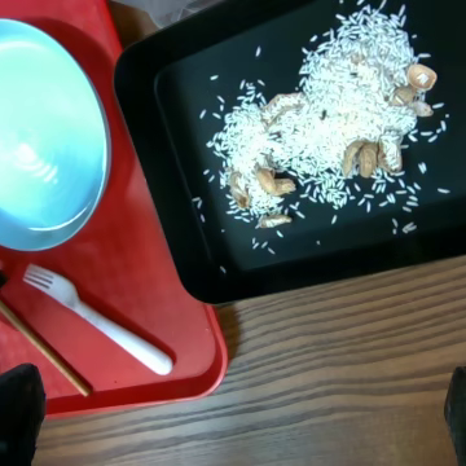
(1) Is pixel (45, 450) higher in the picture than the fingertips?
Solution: No
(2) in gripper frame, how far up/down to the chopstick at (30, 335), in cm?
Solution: Down by 19.2 cm
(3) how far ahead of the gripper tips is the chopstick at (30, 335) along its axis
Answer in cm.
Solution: 25.7 cm
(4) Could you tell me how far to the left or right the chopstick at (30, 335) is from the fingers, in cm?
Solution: Left by 21.2 cm
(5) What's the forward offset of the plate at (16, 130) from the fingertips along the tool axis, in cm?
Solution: 28.8 cm
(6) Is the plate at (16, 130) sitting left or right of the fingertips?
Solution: Left
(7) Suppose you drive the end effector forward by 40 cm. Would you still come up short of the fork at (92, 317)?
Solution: No
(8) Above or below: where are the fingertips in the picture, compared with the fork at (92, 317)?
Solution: Below
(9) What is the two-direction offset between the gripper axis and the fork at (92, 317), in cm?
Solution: Left by 13.9 cm / down by 15.6 cm
